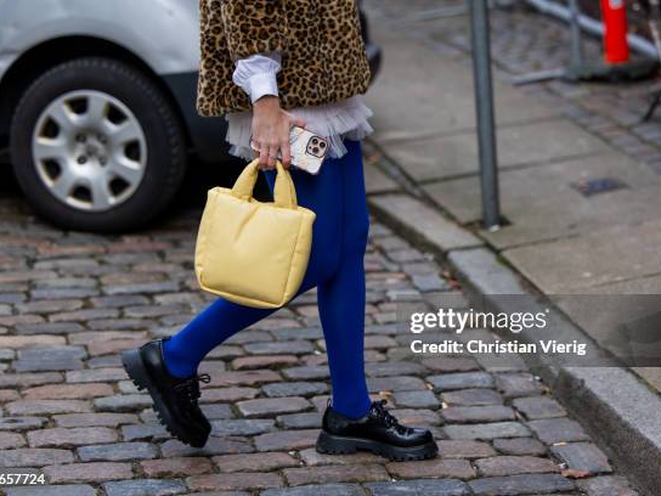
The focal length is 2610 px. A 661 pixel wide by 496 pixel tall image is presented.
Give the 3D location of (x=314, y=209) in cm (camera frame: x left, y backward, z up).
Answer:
(5, -735, 11)

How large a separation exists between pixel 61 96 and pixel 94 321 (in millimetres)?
1846

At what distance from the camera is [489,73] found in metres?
11.4

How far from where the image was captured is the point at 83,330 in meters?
10.0

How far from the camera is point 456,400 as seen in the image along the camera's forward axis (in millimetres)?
8937

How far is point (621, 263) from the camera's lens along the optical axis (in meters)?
10.6

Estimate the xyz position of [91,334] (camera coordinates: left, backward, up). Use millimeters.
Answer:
(910, -9937, -331)

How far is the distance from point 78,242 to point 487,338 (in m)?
2.66

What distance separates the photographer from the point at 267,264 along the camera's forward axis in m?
7.11

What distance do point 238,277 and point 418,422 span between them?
1582 millimetres

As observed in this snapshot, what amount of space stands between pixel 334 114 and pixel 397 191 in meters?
5.80

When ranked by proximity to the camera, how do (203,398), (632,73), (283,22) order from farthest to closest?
(632,73) → (203,398) → (283,22)

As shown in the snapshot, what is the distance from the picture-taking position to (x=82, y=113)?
39.1 ft

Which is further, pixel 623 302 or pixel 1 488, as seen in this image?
pixel 623 302

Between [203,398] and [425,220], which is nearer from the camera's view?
[203,398]

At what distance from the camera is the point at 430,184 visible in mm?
13173

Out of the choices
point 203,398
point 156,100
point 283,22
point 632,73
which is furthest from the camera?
point 632,73

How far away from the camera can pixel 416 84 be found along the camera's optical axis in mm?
16844

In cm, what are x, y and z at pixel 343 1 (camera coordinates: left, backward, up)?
(-4, -717, 68)

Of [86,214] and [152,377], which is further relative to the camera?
[86,214]

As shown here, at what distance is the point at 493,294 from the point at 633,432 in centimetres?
250

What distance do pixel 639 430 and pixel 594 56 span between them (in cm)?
979

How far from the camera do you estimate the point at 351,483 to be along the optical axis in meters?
7.71
